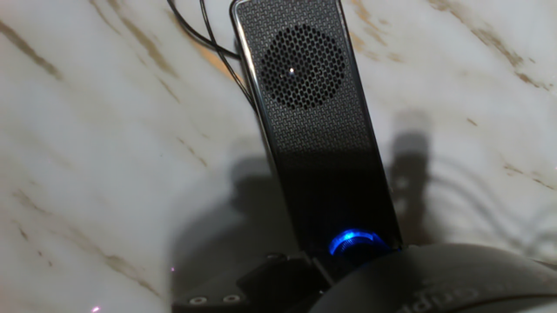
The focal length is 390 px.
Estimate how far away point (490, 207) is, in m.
0.286
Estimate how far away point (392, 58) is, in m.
0.270
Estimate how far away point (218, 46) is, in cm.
26.5
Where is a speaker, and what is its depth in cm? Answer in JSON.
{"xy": [298, 60], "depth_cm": 21.3}
